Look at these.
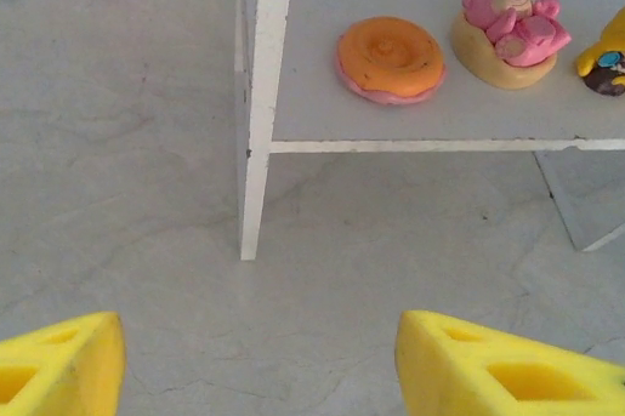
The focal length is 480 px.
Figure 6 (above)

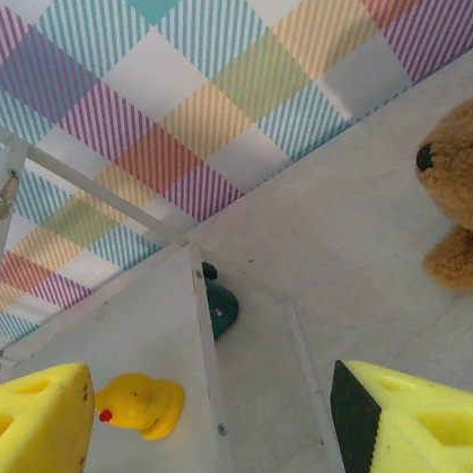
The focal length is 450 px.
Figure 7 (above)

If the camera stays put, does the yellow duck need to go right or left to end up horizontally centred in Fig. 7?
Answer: right
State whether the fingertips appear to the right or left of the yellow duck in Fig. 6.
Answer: left
